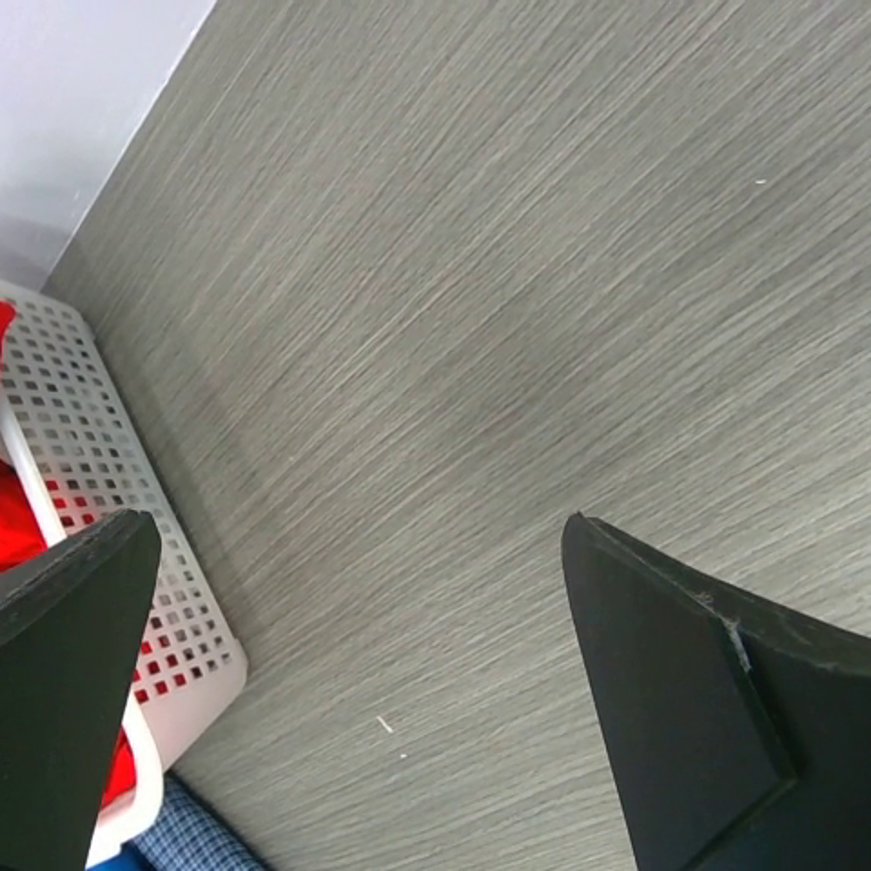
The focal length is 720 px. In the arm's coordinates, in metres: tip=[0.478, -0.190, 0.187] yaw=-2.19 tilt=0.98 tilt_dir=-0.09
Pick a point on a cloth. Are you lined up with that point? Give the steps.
Cloth: at (185, 839)
Where the gripper would land if lowered straight down: (612, 459)
Error right in the picture ≈ -0.251 m
Error up in the picture ≈ -0.250 m
Picture right, in the arm's axes = (cos(yaw), sin(yaw)) = (cos(-2.19), sin(-2.19)) = (-0.580, -0.814)
Picture up, in the arm's axes = (-sin(yaw), cos(yaw)) = (0.814, -0.580)
Move = error right · picture right + error up · picture up = -0.251 · (-0.580, -0.814) + (-0.250) · (0.814, -0.580) = (-0.058, 0.349) m
New position = tip + move = (0.478, -0.190) + (-0.058, 0.349) = (0.420, 0.159) m
Length of the move = √((-0.058)² + 0.349²) = 0.354 m
Lined up (within 0.02 m)? 0.354 ≥ 0.02, so no
